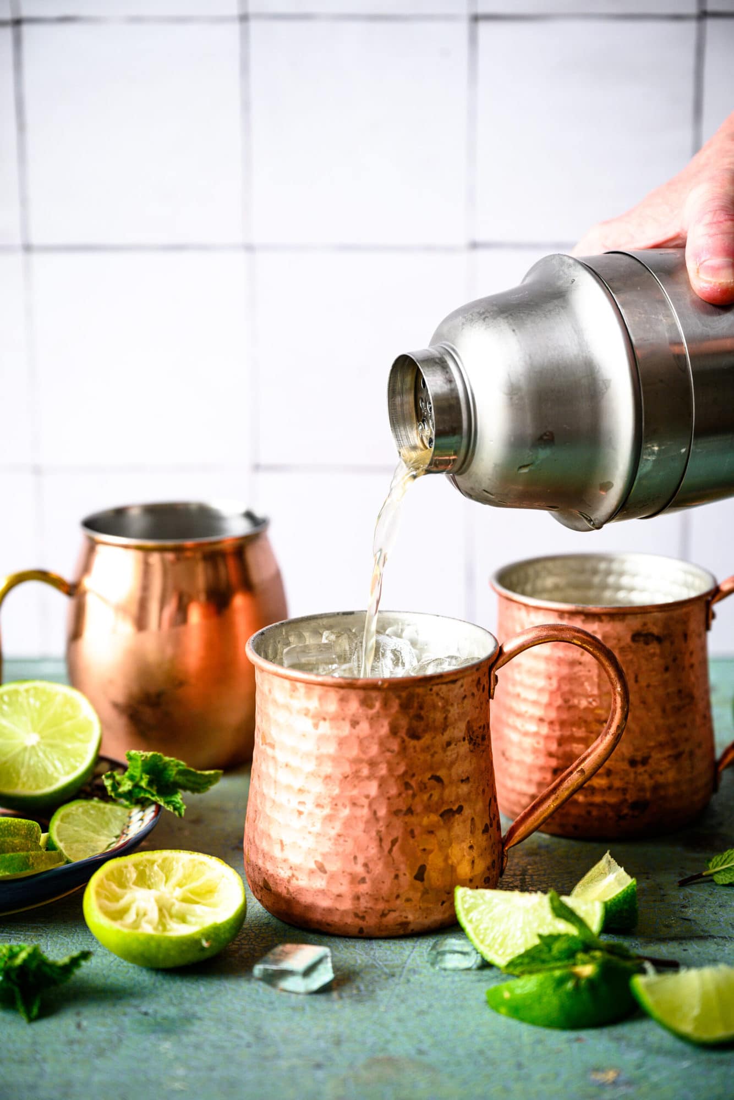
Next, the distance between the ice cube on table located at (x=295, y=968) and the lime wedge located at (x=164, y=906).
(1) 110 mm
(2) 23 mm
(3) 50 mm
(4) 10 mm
(3) 50 mm
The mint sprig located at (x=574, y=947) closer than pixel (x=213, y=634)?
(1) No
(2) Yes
(2) Yes
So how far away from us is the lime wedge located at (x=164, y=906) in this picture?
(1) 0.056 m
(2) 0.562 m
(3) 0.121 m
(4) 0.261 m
(2) 0.562 m
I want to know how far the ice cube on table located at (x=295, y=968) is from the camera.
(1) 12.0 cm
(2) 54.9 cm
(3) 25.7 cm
(2) 54.9 cm
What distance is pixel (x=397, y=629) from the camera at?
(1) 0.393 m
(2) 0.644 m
(2) 0.644 m
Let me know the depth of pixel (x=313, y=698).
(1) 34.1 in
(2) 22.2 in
(2) 22.2 in
